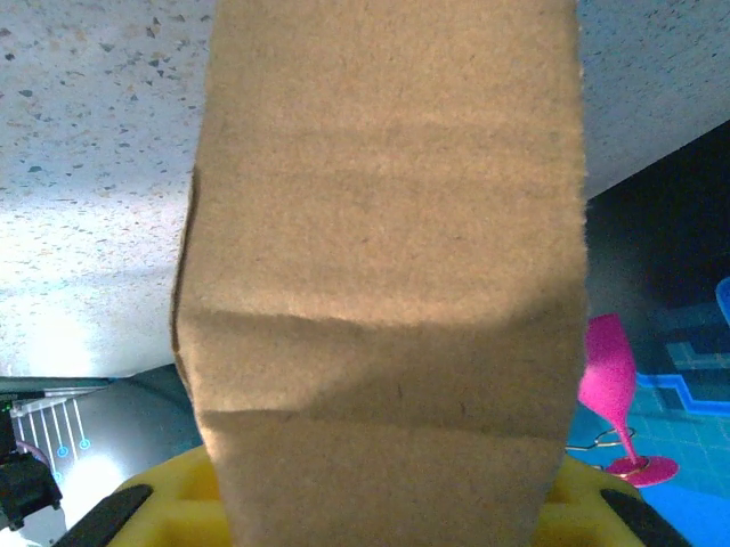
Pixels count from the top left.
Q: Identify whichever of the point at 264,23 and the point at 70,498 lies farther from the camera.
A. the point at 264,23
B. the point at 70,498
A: B.
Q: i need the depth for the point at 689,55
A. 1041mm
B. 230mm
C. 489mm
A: B.
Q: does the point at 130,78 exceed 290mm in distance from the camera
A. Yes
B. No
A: B.
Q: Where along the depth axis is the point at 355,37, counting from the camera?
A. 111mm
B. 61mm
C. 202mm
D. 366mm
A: B.
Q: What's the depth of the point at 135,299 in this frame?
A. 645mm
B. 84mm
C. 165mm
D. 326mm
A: D.
